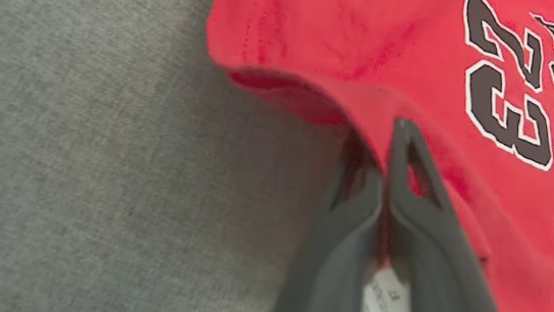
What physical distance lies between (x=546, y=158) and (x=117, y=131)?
0.757ft

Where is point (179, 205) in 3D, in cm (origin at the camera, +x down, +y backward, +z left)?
(1.3, -14.5, 2.6)

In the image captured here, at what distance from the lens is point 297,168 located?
0.169 metres

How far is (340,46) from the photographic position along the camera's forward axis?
18.5 centimetres

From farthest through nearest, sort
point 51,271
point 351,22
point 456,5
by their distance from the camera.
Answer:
1. point 456,5
2. point 351,22
3. point 51,271

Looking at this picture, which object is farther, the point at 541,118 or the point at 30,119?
the point at 541,118

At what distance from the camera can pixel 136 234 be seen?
13.9 centimetres

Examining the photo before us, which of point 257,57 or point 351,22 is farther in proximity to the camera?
point 351,22

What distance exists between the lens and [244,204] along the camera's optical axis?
15.6 centimetres

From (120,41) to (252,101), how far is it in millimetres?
42

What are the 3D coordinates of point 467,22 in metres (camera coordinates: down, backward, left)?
(-0.071, -0.248, -0.101)

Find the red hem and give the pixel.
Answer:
(288, 85)

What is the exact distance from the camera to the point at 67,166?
13.1 cm

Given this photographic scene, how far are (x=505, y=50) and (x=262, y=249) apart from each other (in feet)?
0.640

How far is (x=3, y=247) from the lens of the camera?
123 mm

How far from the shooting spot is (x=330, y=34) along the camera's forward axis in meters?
0.183

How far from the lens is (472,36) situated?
247 mm
